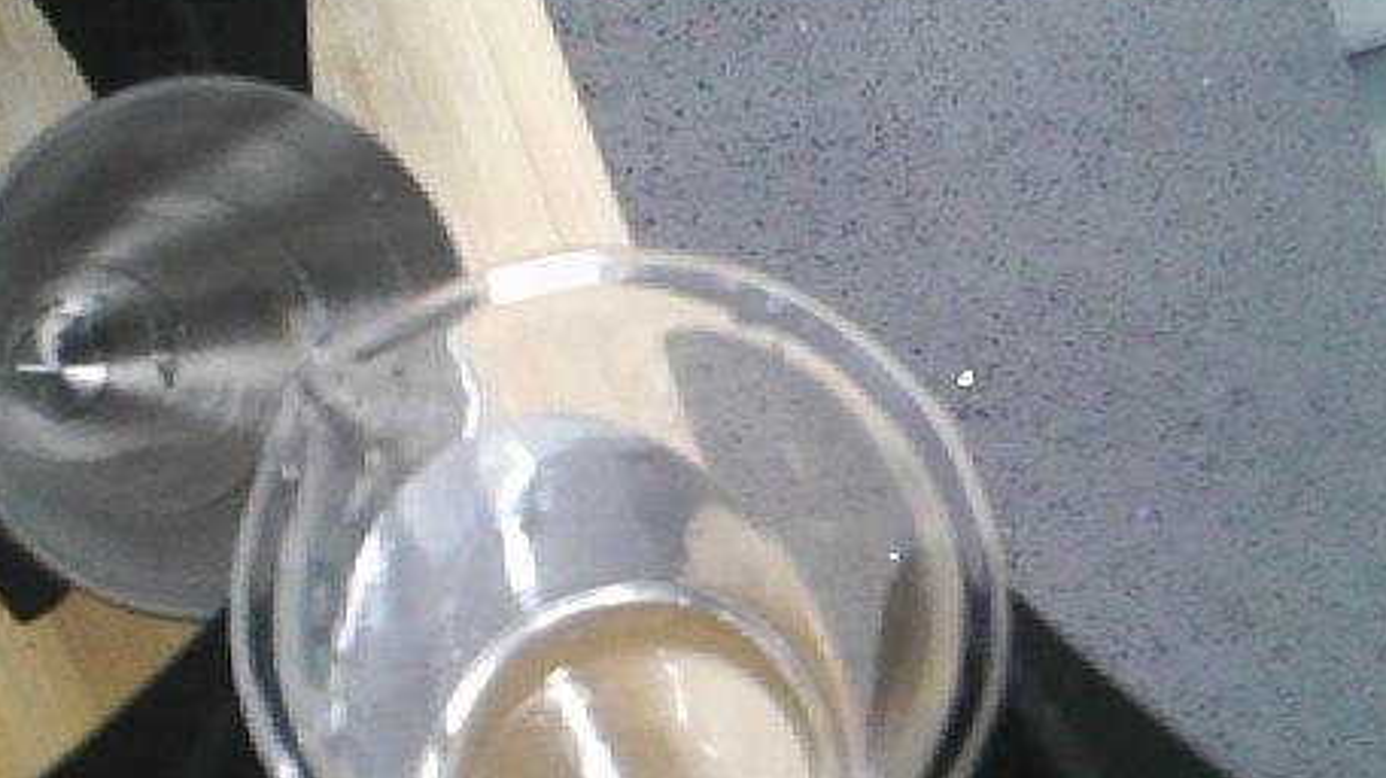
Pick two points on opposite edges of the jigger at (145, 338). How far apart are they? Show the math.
Physical size ≈ 4.3 cm
Opposite edges: (12, 529), (311, 101)
Size in the image = √((311 − 12)² + (529 − 101)²) = 522 px
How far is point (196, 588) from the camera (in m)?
0.126
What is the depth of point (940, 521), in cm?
11.1
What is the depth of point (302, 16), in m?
0.153
